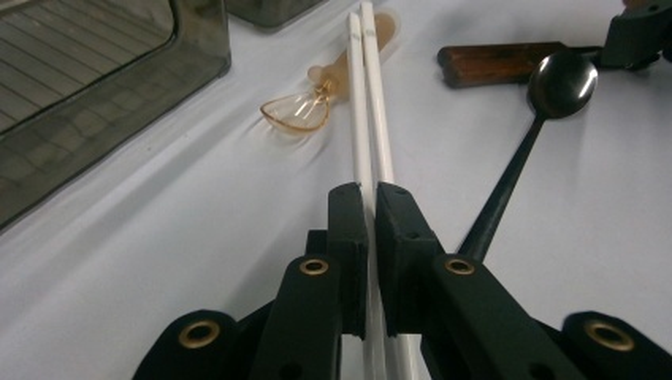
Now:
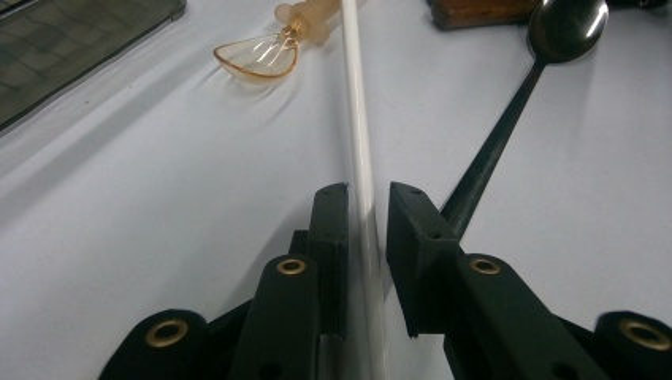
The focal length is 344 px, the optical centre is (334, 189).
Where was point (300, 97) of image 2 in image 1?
[331, 147]
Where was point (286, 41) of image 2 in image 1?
[318, 98]
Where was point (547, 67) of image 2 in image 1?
[546, 122]
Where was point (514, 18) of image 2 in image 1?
[515, 78]
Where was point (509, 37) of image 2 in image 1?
[511, 94]
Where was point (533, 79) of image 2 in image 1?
[534, 133]
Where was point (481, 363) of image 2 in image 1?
on the gripper
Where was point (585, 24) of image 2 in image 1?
[578, 86]
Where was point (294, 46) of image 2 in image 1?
[325, 102]
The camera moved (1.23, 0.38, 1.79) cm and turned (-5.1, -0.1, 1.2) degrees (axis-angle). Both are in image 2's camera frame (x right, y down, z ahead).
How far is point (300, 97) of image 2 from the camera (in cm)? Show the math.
In image 1: (331, 147)
Lens distortion: small
Without the rotation = (331, 147) rotated by (5.1, 0.1, -1.2) degrees = (330, 116)
Parallax in x = 330 - 300 = 30 px
Pixels from centre = 330 - 334 = -4 px
Depth = (focal length · move right - pixels from centre · move ahead) / parallax = (344 · 1.23 - (-4) · 1.79) / 30 = (423.12 - (-7.16)) / 30 = 430.28 / 30 = 14.3 cm
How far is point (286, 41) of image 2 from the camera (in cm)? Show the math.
In image 1: (318, 98)
Lens distortion: small
Without the rotation = (318, 98) rotated by (5.1, 0.1, -1.2) degrees = (316, 65)
Parallax in x = 316 - 286 = 30 px
Pixels from centre = 316 - 334 = -18 px
Depth = (focal length · move right - pixels from centre · move ahead) / parallax = (344 · 1.23 - (-18) · 1.79) / 30 = (423.12 - (-32.22)) / 30 = 455.34 / 30 = 15.2 cm
